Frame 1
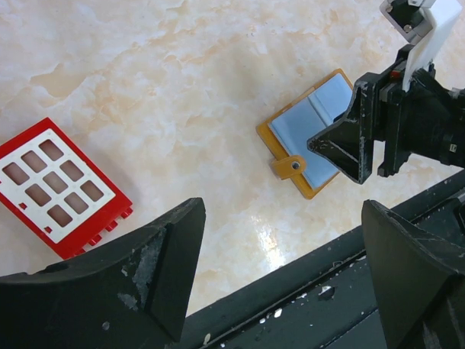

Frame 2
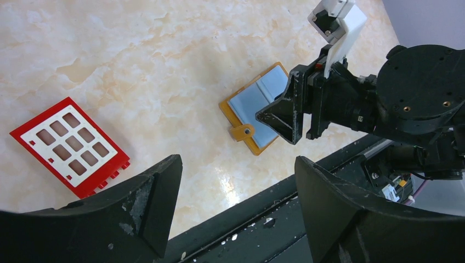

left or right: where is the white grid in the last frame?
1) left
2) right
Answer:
1) left
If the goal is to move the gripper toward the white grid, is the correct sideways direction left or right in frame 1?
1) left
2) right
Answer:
1) left
